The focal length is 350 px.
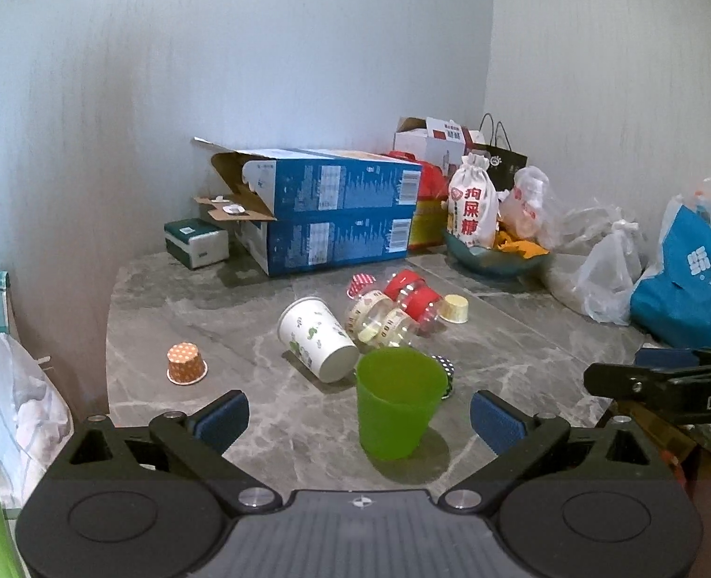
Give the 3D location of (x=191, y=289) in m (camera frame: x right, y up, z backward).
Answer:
(-0.267, 0.002, -0.527)

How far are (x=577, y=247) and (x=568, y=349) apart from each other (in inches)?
11.63

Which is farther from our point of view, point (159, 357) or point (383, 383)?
point (159, 357)

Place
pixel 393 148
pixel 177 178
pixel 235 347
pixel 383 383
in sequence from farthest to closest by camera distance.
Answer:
pixel 393 148 → pixel 177 178 → pixel 235 347 → pixel 383 383

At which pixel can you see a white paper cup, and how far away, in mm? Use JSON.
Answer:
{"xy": [317, 338], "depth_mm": 351}

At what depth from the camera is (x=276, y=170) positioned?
50.2 cm

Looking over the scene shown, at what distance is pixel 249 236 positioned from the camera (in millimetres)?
634

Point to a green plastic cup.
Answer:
(398,403)

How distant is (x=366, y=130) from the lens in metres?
0.85

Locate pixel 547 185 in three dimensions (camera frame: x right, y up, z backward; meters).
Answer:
(0.368, 0.206, -0.583)

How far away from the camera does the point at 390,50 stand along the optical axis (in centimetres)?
77.4

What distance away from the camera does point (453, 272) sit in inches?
26.86

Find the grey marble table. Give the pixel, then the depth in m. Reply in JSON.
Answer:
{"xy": [265, 431], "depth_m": 0.294}

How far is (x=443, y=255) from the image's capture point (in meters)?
0.77

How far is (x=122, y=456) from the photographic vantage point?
0.203 feet

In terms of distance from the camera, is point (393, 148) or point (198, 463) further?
point (393, 148)

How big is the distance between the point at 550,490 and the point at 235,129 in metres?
0.78

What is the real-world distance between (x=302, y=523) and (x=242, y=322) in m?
0.43

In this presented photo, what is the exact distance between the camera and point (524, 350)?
0.45m

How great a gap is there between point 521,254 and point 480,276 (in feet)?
0.34
